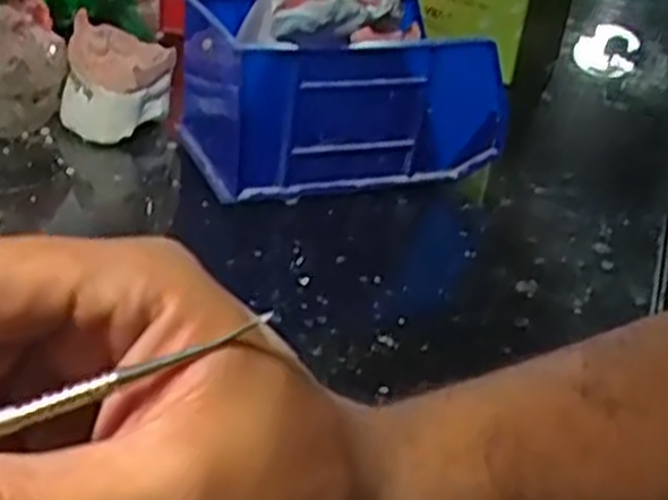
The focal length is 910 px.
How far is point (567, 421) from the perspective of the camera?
0.814 feet

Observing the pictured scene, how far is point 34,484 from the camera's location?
0.522ft

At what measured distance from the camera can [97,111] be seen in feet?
1.717

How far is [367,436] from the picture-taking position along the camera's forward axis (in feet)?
0.719

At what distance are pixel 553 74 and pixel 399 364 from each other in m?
0.389

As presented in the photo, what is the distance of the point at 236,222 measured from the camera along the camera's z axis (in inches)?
18.16

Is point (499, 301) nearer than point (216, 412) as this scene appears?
No

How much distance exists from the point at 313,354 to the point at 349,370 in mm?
18

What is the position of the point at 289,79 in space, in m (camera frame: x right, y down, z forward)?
(-0.023, -0.086, 0.457)

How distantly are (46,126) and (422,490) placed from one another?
15.52 inches

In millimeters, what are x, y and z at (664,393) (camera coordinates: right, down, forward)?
(95, 41, 267)

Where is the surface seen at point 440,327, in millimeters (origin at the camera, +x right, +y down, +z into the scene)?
(47, 34, 400)

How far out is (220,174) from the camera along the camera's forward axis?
0.490 metres

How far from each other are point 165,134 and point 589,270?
0.259m

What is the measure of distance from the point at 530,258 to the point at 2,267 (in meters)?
0.343

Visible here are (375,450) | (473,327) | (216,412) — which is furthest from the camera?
(473,327)

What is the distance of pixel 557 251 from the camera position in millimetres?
473

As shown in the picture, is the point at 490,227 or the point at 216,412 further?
the point at 490,227

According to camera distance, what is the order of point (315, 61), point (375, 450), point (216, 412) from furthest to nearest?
point (315, 61) → point (375, 450) → point (216, 412)

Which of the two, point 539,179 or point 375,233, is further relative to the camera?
point 539,179

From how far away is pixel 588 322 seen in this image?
0.426m

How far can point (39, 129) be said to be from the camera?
0.535 metres

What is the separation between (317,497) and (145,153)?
389mm
